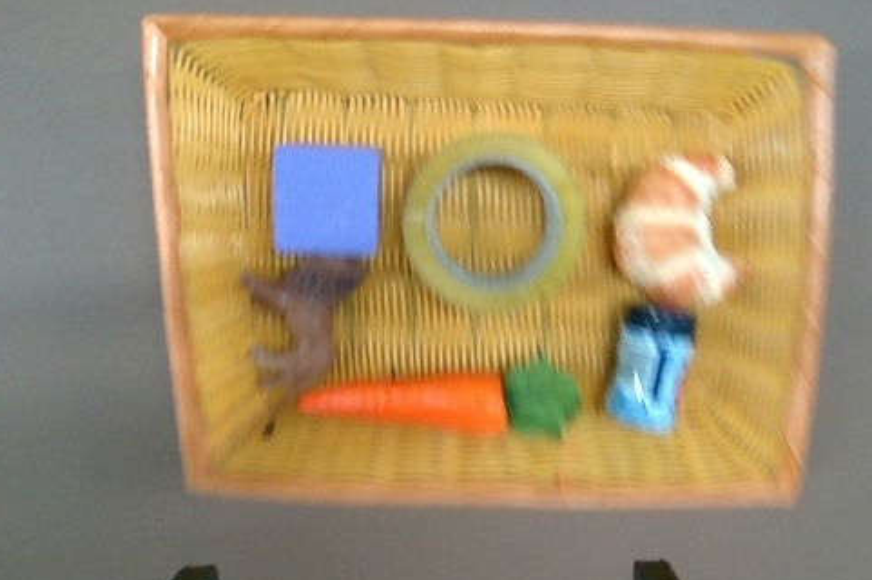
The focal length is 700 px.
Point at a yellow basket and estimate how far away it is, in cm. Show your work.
Pixel: (613, 96)
Endpoints: (160, 256), (825, 271)
Span in the image = √((825 − 160)² + (271 − 256)²) = 665 px
Real span ≈ 40.0 cm
Depth = focal length × real span ÷ span in the image = 700 × 40.0 ÷ 665 = 42.1 cm
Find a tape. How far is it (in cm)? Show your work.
Pixel: (468, 289)
Endpoints: (403, 222), (584, 222)
Span in the image = 584 − 403 = 181 px
Real span ≈ 11.9 cm
Depth = focal length × real span ÷ span in the image = 700 × 11.9 ÷ 181 = 46.0 cm
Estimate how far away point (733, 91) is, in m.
0.439
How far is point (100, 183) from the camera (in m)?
0.465
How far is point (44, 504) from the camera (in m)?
0.504
